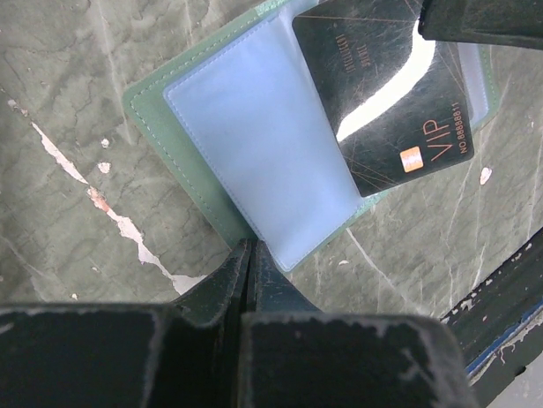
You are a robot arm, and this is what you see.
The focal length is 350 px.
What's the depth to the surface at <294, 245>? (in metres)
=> approx. 0.159 metres
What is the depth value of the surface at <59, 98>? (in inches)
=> approx. 4.4 inches
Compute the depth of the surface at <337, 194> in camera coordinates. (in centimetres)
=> approx. 15.9 centimetres
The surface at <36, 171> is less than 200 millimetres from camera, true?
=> yes
